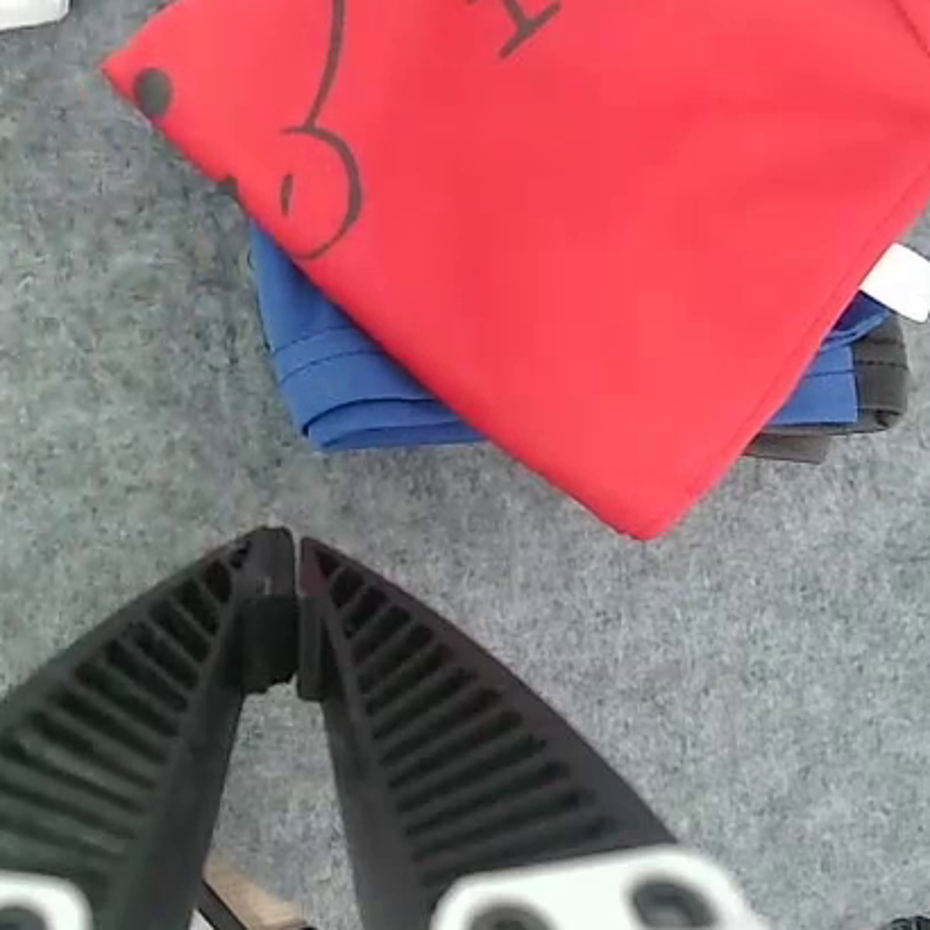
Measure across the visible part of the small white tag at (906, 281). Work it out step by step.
Real size ≈ 1.3 cm
Edges: (891, 306), (922, 256)
Size in the image = √((922 − 891)² + (306 − 256)²) = 59 px
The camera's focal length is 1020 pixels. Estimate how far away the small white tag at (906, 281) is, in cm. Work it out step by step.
Distance = focal length × real size / size in the image = 1020 × 1.3 / 59 = 22.5 cm
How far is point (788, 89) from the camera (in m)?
0.228
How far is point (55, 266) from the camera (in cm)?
23.3
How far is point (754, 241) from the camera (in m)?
0.215
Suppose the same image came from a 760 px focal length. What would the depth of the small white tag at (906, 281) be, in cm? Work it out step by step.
Distance = focal length × real size / size in the image = 760 × 1.3 / 59 = 16.7 cm
